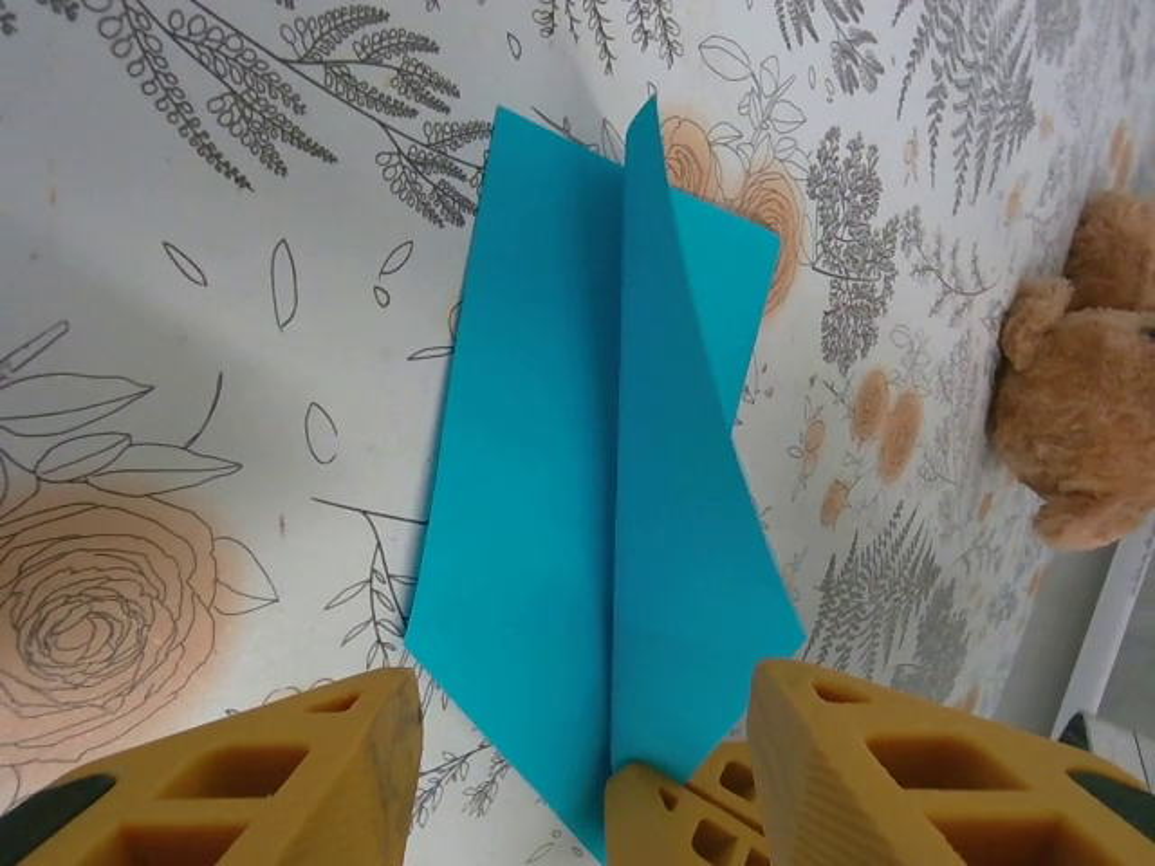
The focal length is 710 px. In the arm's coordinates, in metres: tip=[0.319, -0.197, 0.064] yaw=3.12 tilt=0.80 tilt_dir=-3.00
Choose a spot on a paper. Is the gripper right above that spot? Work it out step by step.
Paper: at (596, 554)
Spot straight below the gripper: (374, 561)
Error right in the image ≈ 0.054 m
Error up in the image ≈ -0.019 m
Image right, in the arm's axes = (cos(yaw), sin(yaw)) = (cos(3.12), sin(3.12)) = (-1.000, 0.022)
Image up, in the arm's axes = (-sin(yaw), cos(yaw)) = (-0.022, -1.000)
Move = error right × image right + error up × image up = 0.054 × (-1.000, 0.022) + (-0.019) × (-0.022, -1.000) = (-0.054, 0.020) m
New position = tip + move = (0.319, -0.197) + (-0.054, 0.020) = (0.265, -0.177) m
Distance to move = √((-0.054)² + 0.020²) = 0.058 m
Lined up (within 0.02 m)? 0.058 ≥ 0.02, so no
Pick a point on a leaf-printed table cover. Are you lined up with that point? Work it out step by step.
Leaf-printed table cover: at (239, 193)
Spot straight below the gripper: (374, 561)
Error right in the image ≈ -0.014 m
Error up in the image ≈ 0.065 m
Image right, in the arm's axes = (cos(yaw), sin(yaw)) = (cos(3.12), sin(3.12)) = (-1.000, 0.022)
Image up, in the arm's axes = (-sin(yaw), cos(yaw)) = (-0.022, -1.000)
Move = error right × image right + error up × image up = -0.014 × (-1.000, 0.022) + 0.065 × (-0.022, -1.000) = (0.013, -0.065) m
New position = tip + move = (0.319, -0.197) + (0.013, -0.065) = (0.332, -0.262) m
Distance to move = √(0.013² + (-0.065)²) = 0.066 m
Lined up (within 0.02 m)? 0.066 ≥ 0.02, so no
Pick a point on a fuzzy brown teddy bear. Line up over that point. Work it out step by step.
Fuzzy brown teddy bear: at (1076, 388)
Spot straight below the gripper: (374, 561)
Error right in the image ≈ 0.344 m
Error up in the image ≈ -0.031 m (as if seen from straight overhead; perspective puts the point's pixel above the landing spot)
Image right, in the arm's axes = (cos(yaw), sin(yaw)) = (cos(3.12), sin(3.12)) = (-1.000, 0.022)
Image up, in the arm's axes = (-sin(yaw), cos(yaw)) = (-0.022, -1.000)
Move = error right × image right + error up × image up = 0.344 × (-1.000, 0.022) + (-0.031) × (-0.022, -1.000) = (-0.343, 0.039) m
New position = tip + move = (0.319, -0.197) + (-0.343, 0.039) = (-0.024, -0.158) m
Distance to move = √((-0.343)² + 0.039²) = 0.345 m
Lined up before moving (within 0.02 m)? 0.345 ≥ 0.02, so no
